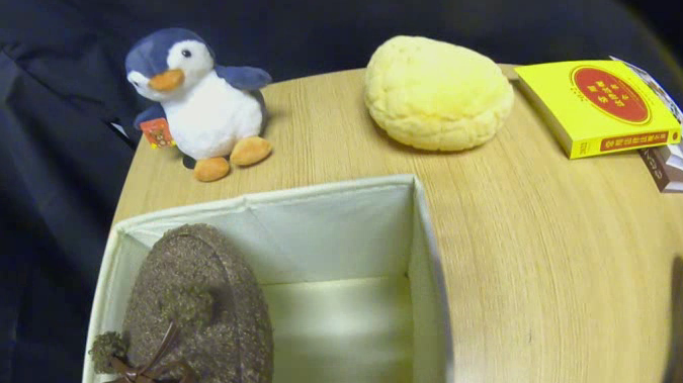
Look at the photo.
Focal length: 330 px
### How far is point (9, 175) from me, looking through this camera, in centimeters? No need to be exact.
approx. 48 cm

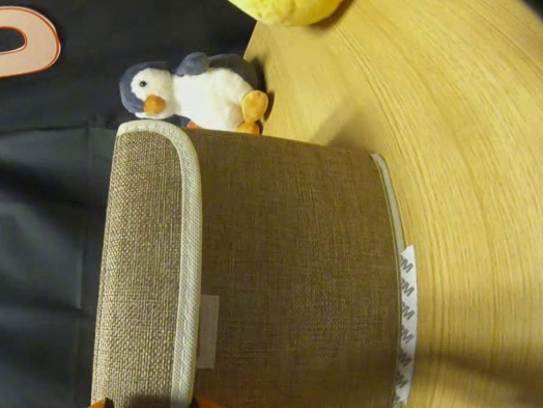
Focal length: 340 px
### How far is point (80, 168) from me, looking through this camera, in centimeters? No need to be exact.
approx. 100 cm

